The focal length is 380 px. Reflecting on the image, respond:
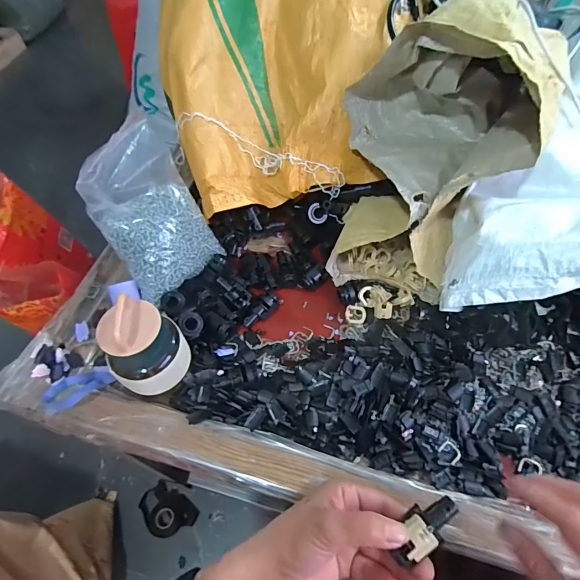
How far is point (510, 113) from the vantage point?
0.460 m

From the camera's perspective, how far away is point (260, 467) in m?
0.377

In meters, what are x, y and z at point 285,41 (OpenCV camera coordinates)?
(-0.006, -0.327, 0.505)

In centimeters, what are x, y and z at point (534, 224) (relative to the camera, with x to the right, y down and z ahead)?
(25.9, -7.0, 40.9)

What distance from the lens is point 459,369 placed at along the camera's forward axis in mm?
420

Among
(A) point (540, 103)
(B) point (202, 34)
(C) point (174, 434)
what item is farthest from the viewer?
(B) point (202, 34)

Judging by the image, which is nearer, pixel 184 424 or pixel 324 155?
pixel 184 424

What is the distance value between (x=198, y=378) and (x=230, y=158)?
0.941 ft

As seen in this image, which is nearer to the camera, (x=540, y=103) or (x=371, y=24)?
(x=540, y=103)

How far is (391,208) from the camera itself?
496mm

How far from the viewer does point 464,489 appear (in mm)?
365

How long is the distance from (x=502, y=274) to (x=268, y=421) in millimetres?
290

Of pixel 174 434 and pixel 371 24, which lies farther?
pixel 371 24

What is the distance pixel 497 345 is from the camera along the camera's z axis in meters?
0.440

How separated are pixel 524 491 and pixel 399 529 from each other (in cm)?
8.5

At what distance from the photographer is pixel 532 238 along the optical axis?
0.396 meters

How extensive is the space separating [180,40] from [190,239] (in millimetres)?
253

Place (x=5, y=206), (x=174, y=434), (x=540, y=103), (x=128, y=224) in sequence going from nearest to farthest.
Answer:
1. (x=540, y=103)
2. (x=174, y=434)
3. (x=128, y=224)
4. (x=5, y=206)

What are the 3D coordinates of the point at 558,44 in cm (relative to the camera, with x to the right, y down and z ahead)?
(28.1, -25.7, 40.6)

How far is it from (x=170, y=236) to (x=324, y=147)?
230 mm

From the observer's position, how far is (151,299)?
454mm

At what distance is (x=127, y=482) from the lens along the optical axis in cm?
101.7

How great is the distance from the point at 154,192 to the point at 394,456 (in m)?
0.399
